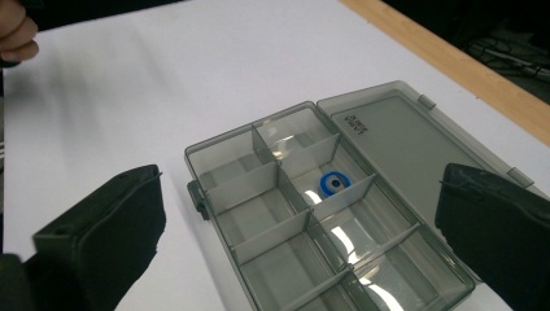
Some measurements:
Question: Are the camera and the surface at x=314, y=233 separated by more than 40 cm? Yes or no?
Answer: No.

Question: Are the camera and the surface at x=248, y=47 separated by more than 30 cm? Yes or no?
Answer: Yes.

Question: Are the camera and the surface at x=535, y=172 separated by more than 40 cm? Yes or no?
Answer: No.

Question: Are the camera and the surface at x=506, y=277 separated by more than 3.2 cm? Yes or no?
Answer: Yes.

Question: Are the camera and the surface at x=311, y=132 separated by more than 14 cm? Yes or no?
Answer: Yes.

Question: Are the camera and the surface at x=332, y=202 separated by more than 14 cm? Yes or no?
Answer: Yes.

